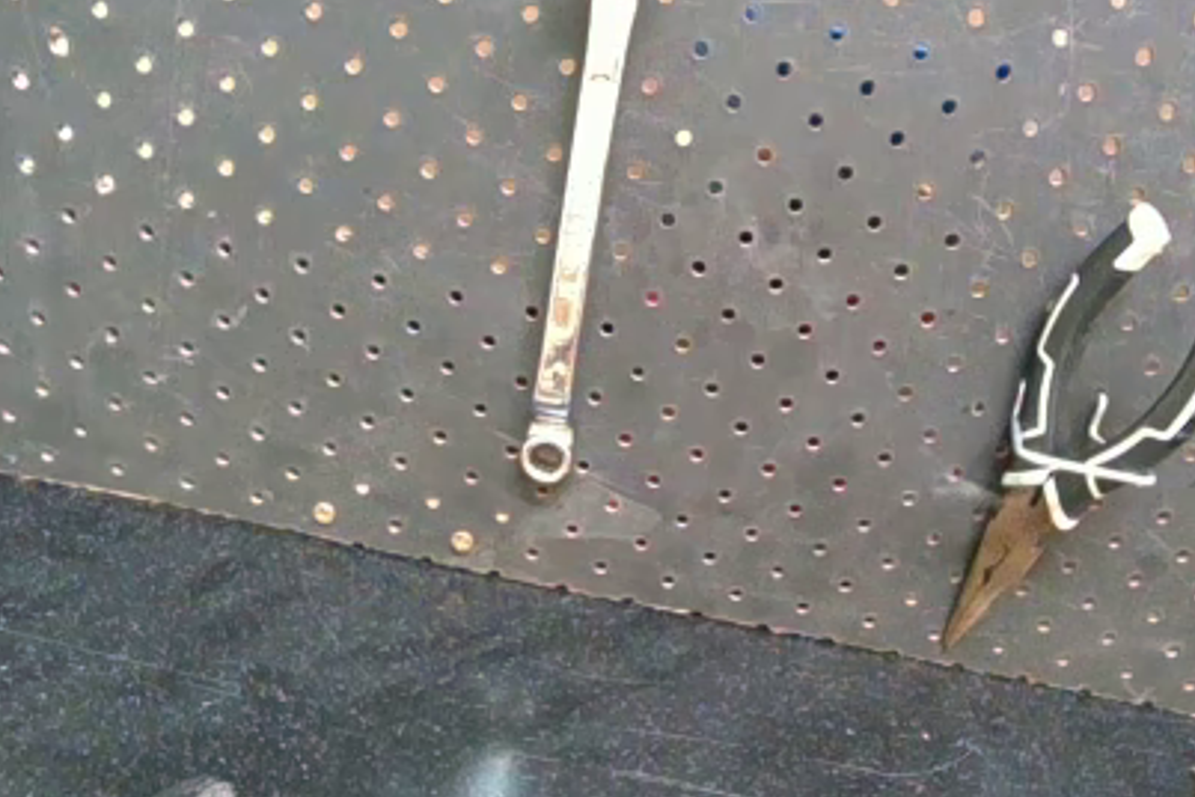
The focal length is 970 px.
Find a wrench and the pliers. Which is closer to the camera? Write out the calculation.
Wrench: at (536, 447), depth ≈ 34.7 cm
Pliers: at (1071, 465), depth ≈ 31.1 cm
Comparison: 31.1 < 34.7
Answer: pliers
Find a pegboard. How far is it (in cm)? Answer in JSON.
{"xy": [164, 168], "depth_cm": 31.3}
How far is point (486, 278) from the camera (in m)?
0.323
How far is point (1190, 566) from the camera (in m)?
0.355
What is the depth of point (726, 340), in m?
0.328
